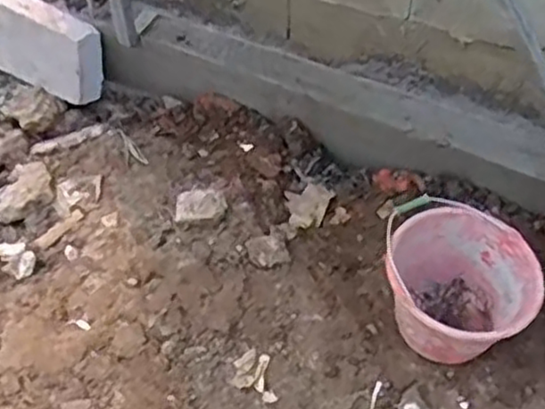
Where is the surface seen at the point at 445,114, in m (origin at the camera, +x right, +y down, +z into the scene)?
(0.399, -0.207, 1.615)

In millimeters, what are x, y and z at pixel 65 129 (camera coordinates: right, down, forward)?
(-580, -211, 1979)

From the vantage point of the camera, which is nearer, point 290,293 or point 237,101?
point 290,293

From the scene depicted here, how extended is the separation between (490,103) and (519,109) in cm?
7.2

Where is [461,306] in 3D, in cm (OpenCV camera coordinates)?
(39.9, 21.5, 147.9)

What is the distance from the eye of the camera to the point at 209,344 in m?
1.463

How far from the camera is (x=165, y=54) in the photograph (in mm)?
1901

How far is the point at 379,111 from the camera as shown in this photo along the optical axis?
5.564ft

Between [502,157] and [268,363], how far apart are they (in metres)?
0.705

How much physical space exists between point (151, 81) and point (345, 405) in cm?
111.2

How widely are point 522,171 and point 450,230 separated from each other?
0.295 m

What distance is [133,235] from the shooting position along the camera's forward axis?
5.438 ft

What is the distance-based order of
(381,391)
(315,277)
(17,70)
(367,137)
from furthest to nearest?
(17,70) → (367,137) → (315,277) → (381,391)

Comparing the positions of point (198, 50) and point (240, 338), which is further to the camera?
point (198, 50)

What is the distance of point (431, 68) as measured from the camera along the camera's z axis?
166.0cm

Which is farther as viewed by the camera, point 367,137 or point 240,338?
point 367,137

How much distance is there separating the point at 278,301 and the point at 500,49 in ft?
2.464

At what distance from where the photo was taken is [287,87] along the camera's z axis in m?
1.728

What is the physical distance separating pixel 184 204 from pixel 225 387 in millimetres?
467

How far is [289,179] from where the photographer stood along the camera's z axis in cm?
176.8

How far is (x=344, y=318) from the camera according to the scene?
1.481 meters

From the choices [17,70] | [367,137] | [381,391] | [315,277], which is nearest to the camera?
[381,391]

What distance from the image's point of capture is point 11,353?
4.882ft
